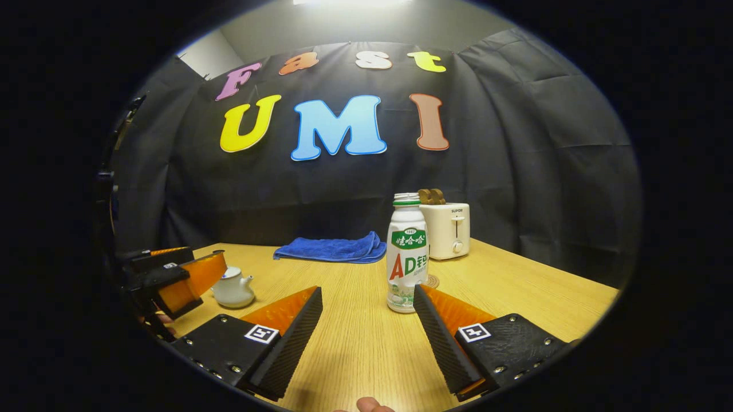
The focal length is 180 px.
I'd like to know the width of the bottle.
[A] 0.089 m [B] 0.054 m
[B]
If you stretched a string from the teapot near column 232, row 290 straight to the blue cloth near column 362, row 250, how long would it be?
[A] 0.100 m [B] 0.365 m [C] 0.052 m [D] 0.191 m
[B]
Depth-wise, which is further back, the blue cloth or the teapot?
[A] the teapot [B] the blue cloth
[B]
